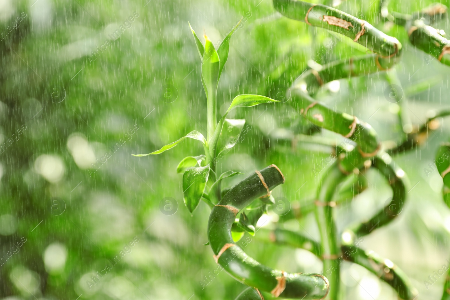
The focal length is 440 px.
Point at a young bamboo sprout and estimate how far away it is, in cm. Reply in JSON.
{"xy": [215, 135], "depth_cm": 28.5}
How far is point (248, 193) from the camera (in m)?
0.260
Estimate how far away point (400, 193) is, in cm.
37.6
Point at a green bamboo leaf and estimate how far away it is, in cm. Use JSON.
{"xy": [173, 144], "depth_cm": 26.9}
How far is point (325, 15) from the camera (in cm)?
34.0
